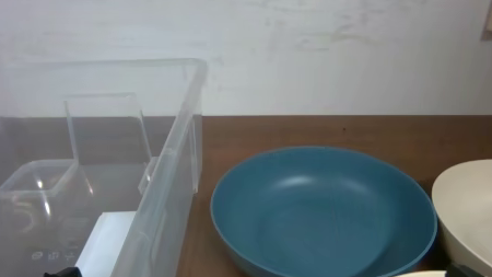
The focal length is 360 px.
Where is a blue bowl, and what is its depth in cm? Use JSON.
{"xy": [326, 217], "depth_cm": 37.5}
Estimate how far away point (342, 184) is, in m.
0.402
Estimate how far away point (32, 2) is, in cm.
54.3
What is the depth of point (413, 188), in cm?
34.1
